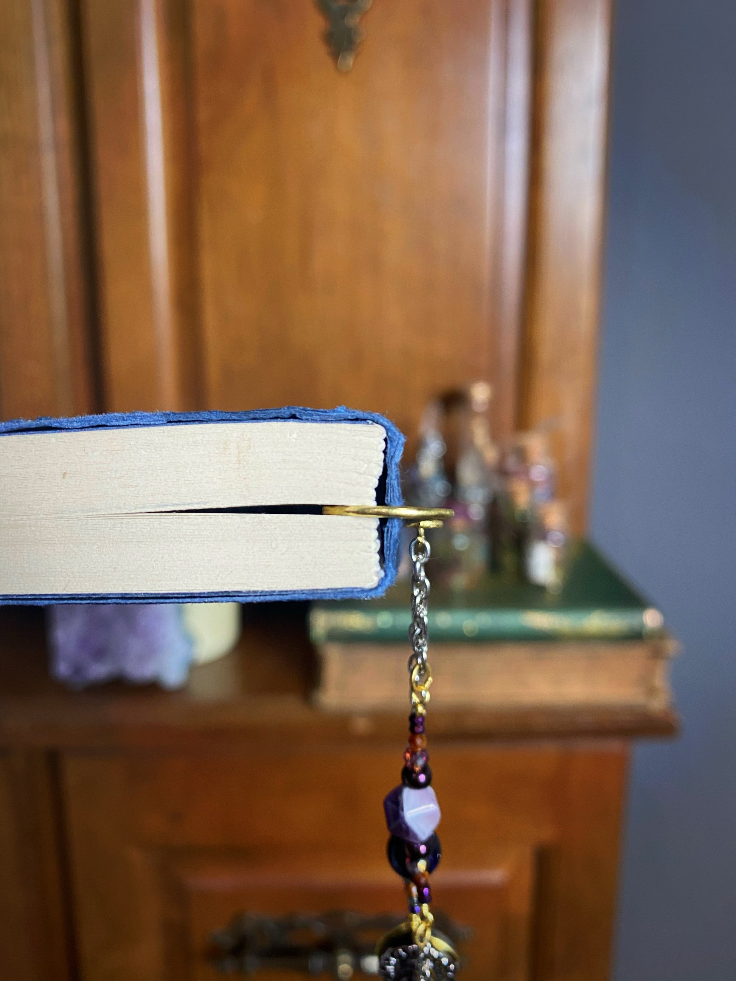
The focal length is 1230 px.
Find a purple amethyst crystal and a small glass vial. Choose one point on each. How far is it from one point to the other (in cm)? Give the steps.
Purple amethyst crystal: at (119, 643), depth ~ 57.3 cm
Small glass vial: at (547, 546), depth ~ 59.5 cm
Offset across the image ~ 20.7 cm
Depth offset = 59.5 - 57.3 = 2.2 cm
Straight-line distance = sqrt(offset across the image**2 + depth offset**2) = sqrt(20.7**2 + 2.2**2) = 20.8 cm
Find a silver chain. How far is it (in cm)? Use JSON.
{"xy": [420, 611], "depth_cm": 33.3}
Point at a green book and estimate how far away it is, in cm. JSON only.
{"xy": [500, 609], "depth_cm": 56.0}
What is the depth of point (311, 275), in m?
0.650
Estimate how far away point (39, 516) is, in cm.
33.0
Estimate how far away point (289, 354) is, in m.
0.661
